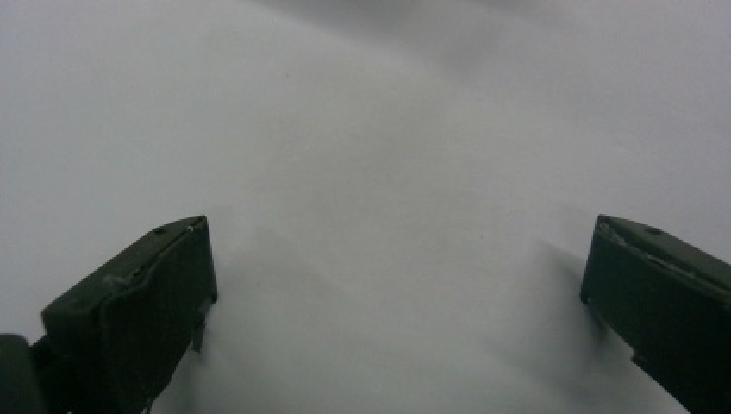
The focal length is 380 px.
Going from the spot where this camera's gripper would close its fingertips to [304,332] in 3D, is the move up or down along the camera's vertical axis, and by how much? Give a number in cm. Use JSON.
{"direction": "down", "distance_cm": 2.8}

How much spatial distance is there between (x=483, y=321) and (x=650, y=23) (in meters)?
0.14

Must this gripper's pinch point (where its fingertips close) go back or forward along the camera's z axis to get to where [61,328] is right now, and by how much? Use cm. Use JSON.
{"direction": "back", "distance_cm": 6.0}

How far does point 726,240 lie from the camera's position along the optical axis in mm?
115

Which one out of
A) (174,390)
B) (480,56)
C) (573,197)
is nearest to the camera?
(174,390)

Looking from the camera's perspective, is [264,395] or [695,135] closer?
[264,395]

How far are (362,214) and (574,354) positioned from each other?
2.79 inches

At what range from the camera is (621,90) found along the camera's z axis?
0.442 ft

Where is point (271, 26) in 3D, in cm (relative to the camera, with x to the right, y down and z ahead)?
(-3.6, -6.9, 14.4)

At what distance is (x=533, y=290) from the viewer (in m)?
0.11

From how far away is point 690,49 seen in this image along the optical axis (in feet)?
0.47

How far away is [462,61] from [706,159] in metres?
0.09

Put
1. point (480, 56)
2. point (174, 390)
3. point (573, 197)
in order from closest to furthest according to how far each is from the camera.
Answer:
point (174, 390) < point (573, 197) < point (480, 56)

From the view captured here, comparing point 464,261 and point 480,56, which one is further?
point 480,56

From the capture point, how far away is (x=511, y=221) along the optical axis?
0.12 metres

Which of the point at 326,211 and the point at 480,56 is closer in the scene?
the point at 326,211

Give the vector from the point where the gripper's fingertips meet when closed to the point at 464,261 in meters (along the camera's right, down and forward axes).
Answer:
(0.021, 0.010, -0.001)

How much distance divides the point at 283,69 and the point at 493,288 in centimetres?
10.3

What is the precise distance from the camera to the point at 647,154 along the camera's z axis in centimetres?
12.5

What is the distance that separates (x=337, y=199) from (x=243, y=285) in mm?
37

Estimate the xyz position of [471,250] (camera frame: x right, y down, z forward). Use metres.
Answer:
(0.032, 0.013, 0.113)

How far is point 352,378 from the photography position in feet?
0.33

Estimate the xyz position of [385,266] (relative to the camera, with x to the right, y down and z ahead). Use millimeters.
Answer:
(6, 18, 110)

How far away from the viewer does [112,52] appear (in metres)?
0.14

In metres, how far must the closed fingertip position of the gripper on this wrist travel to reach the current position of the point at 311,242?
0.03

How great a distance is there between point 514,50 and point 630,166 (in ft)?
0.19

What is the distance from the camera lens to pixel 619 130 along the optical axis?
12.9cm
